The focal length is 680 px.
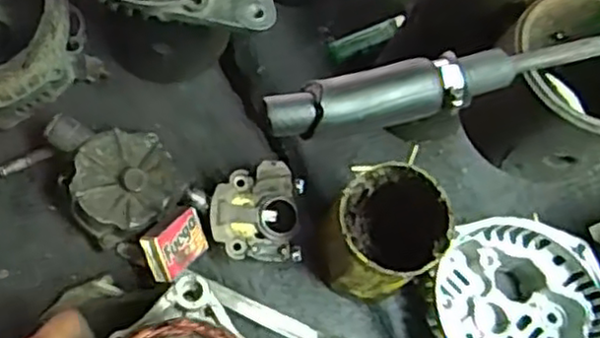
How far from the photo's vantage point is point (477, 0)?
0.44 m

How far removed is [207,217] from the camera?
54.7cm

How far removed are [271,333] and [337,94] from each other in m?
0.26

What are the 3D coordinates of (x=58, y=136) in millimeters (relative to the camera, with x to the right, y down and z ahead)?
(-192, -25, 518)

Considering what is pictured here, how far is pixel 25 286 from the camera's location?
51.9 cm

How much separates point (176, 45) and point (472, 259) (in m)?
0.28

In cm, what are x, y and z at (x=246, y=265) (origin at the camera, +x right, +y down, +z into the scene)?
(-4.5, 7.6, 55.5)

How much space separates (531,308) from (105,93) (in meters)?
0.39

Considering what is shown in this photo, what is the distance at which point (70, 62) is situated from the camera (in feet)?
1.72

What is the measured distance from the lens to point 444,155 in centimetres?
62.4

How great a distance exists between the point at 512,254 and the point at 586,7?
0.677 ft

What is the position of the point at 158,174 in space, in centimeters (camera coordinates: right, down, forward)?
(-11.2, 0.4, 52.4)

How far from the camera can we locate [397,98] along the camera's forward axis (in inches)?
13.81

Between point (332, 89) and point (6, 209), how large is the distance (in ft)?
1.07

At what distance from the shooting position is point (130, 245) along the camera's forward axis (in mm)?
542

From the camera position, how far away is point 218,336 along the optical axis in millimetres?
422

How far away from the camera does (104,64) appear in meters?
0.58
